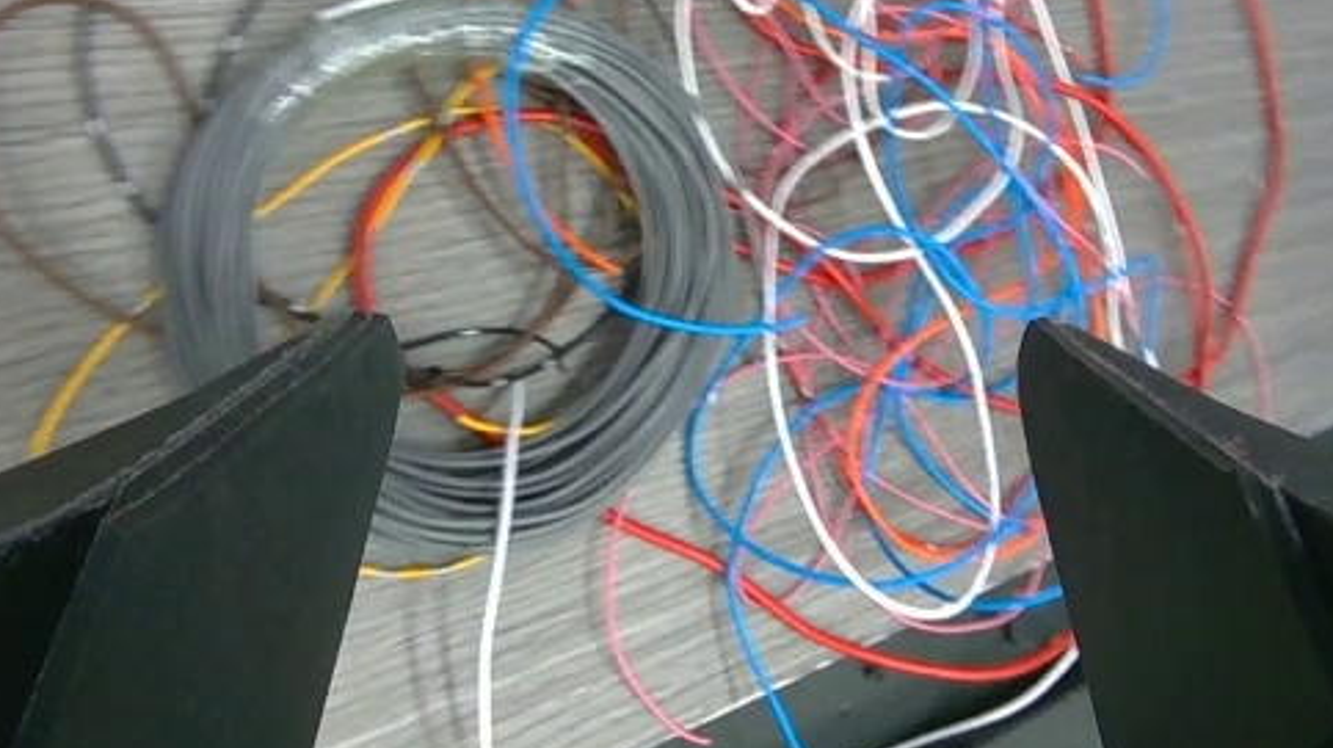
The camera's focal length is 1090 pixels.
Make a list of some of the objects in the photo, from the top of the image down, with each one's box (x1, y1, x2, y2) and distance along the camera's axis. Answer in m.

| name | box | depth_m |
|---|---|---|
| yellow wire | [28, 77, 635, 580] | 0.199 |
| orange wire | [845, 284, 1040, 563] | 0.280 |

